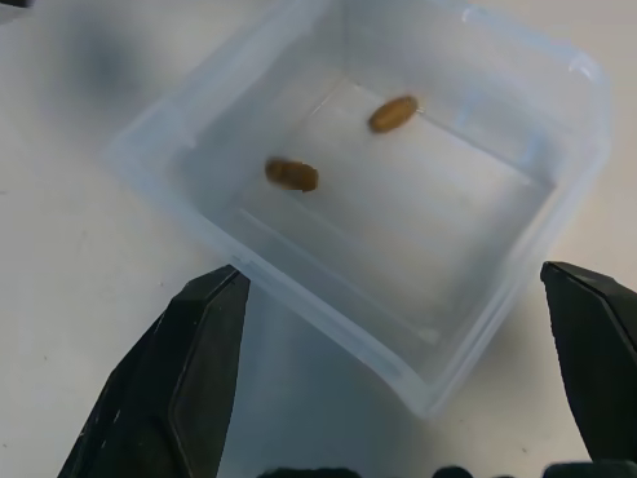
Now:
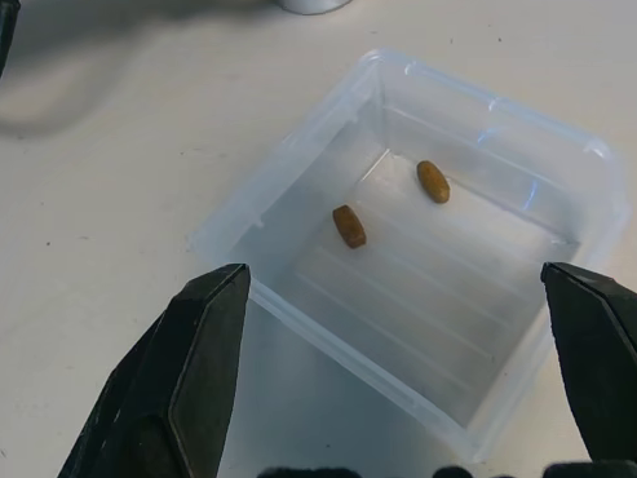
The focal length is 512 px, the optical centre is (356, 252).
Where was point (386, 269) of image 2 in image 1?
[342, 210]
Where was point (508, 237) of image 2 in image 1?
[477, 174]
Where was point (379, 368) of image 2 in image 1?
[331, 320]
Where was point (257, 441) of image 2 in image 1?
hidden
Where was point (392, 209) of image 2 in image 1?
[349, 145]
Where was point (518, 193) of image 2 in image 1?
[490, 125]
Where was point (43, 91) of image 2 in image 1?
out of view
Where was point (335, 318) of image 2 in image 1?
[283, 265]
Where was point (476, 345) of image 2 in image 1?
[438, 294]
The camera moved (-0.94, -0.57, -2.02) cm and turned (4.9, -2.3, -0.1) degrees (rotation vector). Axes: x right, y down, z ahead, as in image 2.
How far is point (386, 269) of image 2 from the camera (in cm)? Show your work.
Same point in image 1: (342, 210)
Lens distortion: small
Without the rotation = (342, 210) rotated by (-4.9, 2.3, 0.1) degrees = (363, 254)
Shift in x = 363 - 386 = -23 px
Pixels from centre = 363 - 356 = 7 px
Depth = (focal length × move right - pixels from centre × move ahead) / shift = (512 × (-0.94) - 7 × (-2.02)) / (-23) = (-481.28 - (-14.14)) / (-23) = -467.14 / (-23) = 20.3 cm
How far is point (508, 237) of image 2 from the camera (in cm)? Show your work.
Same point in image 1: (477, 174)
Lens distortion: small
Without the rotation = (477, 174) rotated by (-4.9, 2.3, 0.1) degrees = (498, 218)
Shift in y = 218 - 237 = -19 px
Pixels from centre = 218 - 252 = -34 px
Depth = (focal length × move down - pixels from centre × move ahead) / shift = (512 × (-0.57) - (-34) × (-2.02)) / (-19) = (-291.84 - 68.68) / (-19) = -360.52 / (-19) = 19.0 cm
